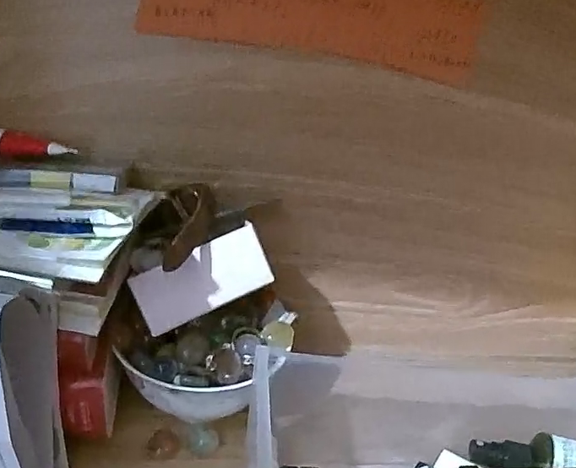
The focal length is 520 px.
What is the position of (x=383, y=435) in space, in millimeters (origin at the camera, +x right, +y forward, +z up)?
(53, 275, -114)

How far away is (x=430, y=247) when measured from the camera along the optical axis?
0.36 m

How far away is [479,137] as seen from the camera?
13.11 inches

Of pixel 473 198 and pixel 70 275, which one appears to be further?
pixel 473 198

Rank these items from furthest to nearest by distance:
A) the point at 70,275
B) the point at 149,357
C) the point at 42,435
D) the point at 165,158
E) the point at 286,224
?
the point at 286,224 → the point at 165,158 → the point at 149,357 → the point at 42,435 → the point at 70,275

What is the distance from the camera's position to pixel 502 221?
0.36 metres

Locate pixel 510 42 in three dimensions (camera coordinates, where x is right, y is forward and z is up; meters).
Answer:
(0.138, 0.307, 0.134)

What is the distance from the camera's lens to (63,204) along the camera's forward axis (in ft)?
0.73

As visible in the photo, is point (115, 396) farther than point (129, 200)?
Yes

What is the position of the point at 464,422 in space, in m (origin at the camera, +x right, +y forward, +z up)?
(0.102, 0.276, -0.109)

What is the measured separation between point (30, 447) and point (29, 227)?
9.6 cm

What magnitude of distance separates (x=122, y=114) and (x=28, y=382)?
16.8cm

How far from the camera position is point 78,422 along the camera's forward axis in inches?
9.96

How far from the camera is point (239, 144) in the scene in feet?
1.05

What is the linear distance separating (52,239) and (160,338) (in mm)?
93

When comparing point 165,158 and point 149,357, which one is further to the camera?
point 165,158

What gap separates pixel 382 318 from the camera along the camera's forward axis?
1.247 feet

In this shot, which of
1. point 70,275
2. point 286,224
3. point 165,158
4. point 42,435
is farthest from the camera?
point 286,224

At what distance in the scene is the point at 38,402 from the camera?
0.697 ft

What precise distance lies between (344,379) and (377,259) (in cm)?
12.4

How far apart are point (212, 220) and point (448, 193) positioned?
168mm

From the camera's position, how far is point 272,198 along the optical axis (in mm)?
335

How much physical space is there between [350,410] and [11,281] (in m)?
0.18
